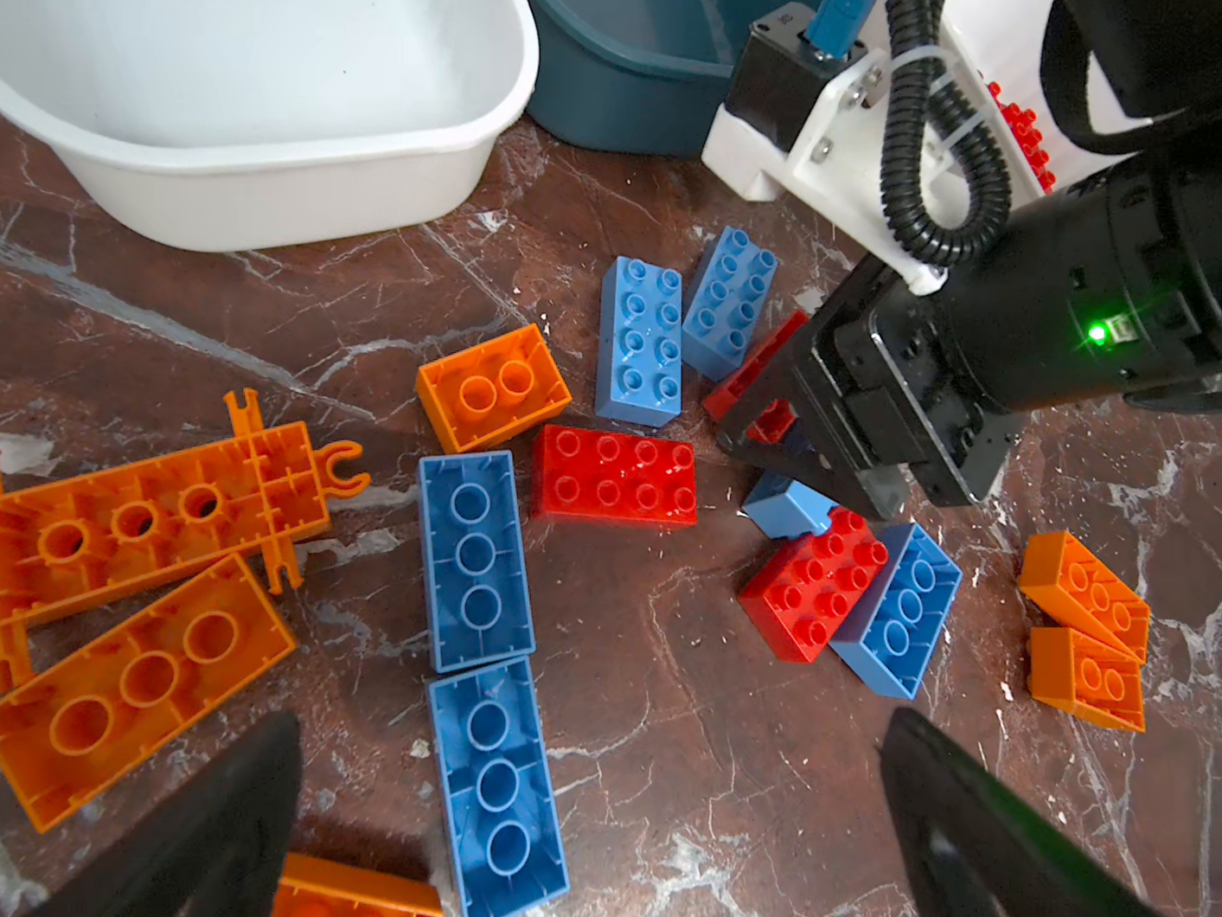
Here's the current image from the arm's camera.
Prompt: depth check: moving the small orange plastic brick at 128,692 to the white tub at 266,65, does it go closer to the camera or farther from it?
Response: farther

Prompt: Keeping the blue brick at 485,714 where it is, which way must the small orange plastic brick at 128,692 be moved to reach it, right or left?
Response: right

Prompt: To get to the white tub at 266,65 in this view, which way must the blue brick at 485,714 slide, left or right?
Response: left

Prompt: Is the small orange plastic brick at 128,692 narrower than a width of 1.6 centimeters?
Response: nope

